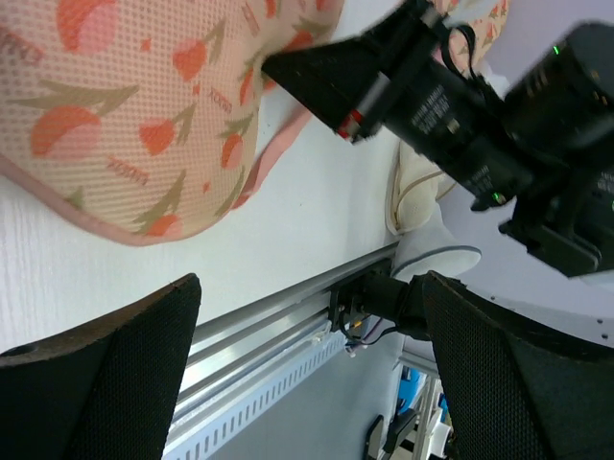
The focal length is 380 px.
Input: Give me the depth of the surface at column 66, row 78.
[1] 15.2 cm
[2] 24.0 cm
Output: [1]
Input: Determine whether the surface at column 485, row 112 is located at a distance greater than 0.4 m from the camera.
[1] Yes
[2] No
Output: [2]
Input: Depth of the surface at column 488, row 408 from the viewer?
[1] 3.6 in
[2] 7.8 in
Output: [1]
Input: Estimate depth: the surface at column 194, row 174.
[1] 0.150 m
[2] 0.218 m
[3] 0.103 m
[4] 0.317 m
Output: [2]
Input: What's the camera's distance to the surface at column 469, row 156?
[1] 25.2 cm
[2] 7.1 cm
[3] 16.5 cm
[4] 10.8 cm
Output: [1]
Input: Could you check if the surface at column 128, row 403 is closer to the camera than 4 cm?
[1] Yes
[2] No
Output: [2]
